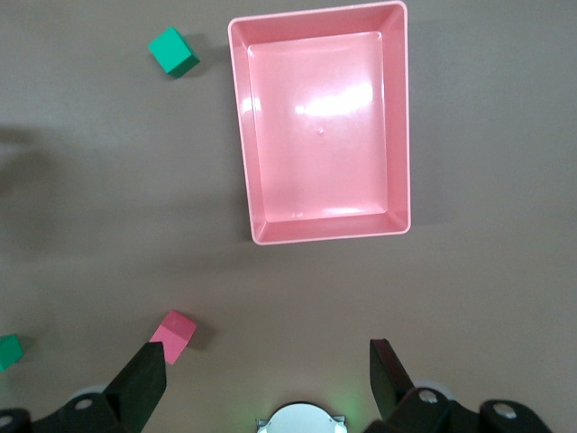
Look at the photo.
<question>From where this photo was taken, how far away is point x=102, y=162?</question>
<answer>Approx. 24.3 in.</answer>
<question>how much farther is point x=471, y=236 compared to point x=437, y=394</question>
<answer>Approx. 20.5 in.</answer>
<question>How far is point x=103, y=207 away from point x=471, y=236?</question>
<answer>Approx. 26.5 in.</answer>
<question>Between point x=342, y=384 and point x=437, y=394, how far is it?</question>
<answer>Approx. 26.7 in.</answer>
